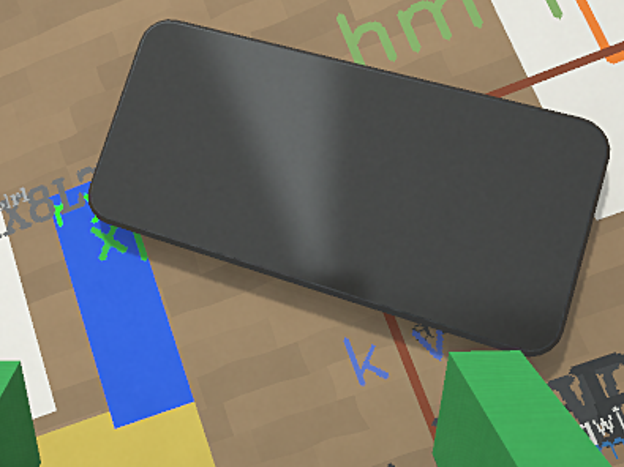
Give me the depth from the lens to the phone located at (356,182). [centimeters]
I'd estimate 16.1 cm.
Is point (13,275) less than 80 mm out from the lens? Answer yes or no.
no
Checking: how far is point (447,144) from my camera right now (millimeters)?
Approximately 162 mm.
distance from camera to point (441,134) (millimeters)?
Looks like 162 mm.
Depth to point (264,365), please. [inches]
The depth is 6.5 in.
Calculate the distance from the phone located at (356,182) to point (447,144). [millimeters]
About 28 mm apart.
